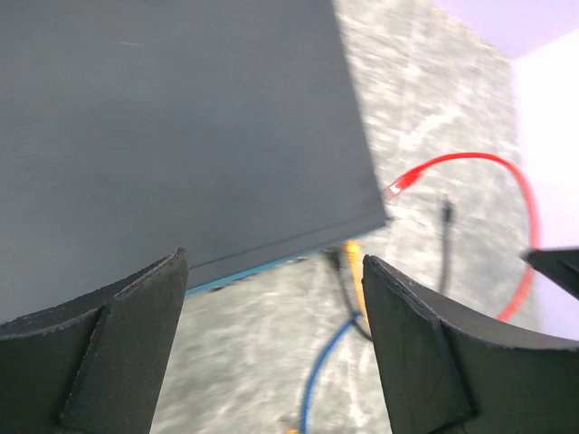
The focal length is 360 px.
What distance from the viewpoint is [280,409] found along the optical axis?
36.3 cm

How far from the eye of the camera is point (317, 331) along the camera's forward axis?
15.79 inches

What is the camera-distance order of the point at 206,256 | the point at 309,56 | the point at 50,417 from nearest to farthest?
the point at 50,417, the point at 206,256, the point at 309,56

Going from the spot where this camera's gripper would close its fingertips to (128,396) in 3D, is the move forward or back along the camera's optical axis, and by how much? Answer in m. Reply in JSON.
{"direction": "back", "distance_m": 0.053}

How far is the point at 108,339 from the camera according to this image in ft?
0.279

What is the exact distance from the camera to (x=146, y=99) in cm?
28.3

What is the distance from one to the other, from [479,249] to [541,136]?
33.8 centimetres

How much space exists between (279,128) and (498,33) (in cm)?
65.0

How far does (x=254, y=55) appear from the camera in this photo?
346 millimetres

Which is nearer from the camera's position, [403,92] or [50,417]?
[50,417]

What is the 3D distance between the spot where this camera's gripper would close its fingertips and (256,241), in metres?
0.175

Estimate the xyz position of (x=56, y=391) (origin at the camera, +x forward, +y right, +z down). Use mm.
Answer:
(67, -44, 33)

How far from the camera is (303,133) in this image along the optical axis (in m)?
0.369

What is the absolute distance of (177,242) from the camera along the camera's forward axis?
0.929 feet

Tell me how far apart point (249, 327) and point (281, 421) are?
105 mm

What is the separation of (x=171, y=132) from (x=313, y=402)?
1.034ft

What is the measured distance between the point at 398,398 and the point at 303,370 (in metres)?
0.305

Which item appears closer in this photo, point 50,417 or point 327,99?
point 50,417

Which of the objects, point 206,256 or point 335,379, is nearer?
point 206,256

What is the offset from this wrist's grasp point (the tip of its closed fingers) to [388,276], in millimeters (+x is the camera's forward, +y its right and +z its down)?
(-34, 39, 1)

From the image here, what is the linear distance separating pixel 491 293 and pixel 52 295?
65.1 cm

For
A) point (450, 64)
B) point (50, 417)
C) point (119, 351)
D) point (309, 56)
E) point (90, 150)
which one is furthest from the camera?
point (450, 64)

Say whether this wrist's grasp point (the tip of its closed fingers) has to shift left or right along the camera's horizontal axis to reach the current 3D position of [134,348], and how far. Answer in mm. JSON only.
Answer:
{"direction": "left", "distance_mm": 38}

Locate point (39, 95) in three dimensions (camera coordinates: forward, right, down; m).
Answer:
(0.243, -0.173, -0.086)

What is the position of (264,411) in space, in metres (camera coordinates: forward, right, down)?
(0.354, -0.024, 0.194)

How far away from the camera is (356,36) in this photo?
0.502m

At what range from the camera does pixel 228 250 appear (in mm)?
307
